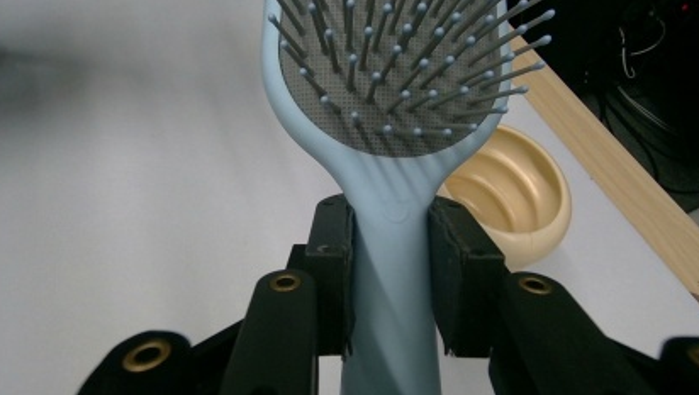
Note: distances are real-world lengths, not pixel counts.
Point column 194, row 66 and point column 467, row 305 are 0.370 m apart.
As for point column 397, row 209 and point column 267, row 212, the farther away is point column 267, row 212.
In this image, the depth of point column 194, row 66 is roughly 0.361 m.
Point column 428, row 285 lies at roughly 0.088 m from the camera.
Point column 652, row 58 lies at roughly 1.303 m from the camera.
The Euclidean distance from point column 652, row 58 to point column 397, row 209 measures 1.693 m.
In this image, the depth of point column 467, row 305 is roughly 0.073 m.
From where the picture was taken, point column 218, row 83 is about 0.355 m away.
